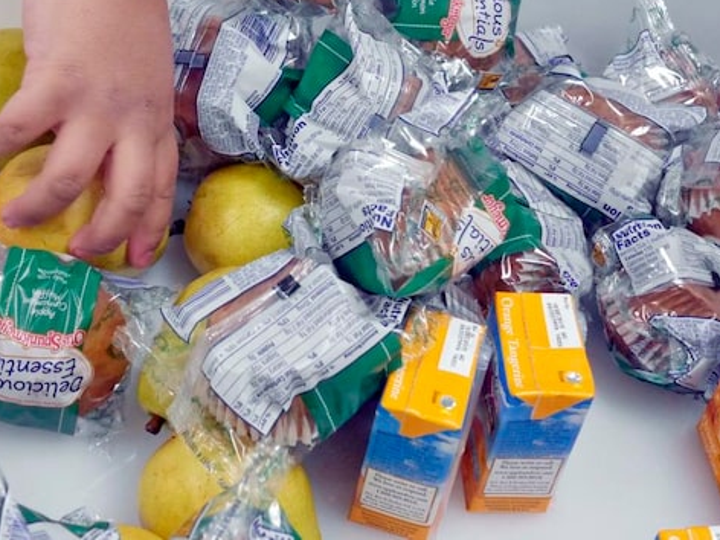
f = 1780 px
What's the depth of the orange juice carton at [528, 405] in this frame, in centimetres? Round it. That's 73 centimetres.
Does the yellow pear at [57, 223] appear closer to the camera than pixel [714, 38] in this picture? yep
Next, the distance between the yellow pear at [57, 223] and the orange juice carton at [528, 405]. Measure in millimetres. 232 millimetres or so.
